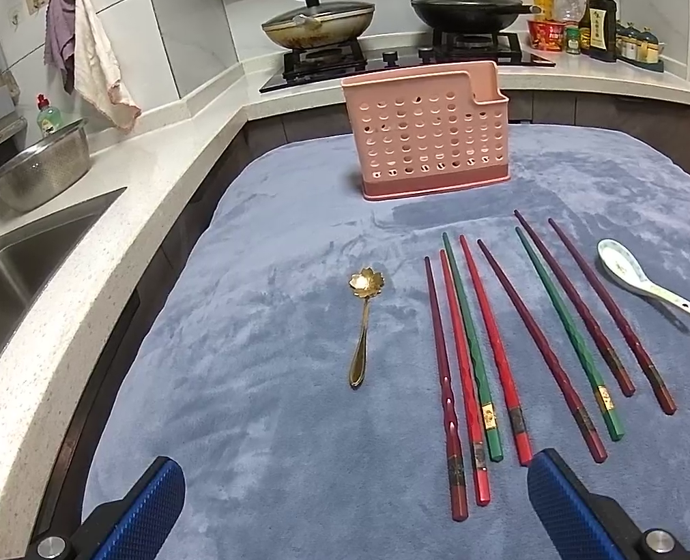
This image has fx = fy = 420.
> please estimate depth for pixel (300, 152)
Report lengths in inches. Answer in JSON.
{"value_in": 27.1}
> Tell me how far into the scene pixel (283, 83) sits, measured from the camera. Report lengths in inches. Answer in JSON.
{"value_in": 38.2}
> Would you say pixel (204, 40) sits under 100 inches away from the camera? Answer in JSON.
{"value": true}
> how far away is pixel (673, 493) from the camera in this shot
Report lengths in inches. Answer in JSON.
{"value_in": 6.6}
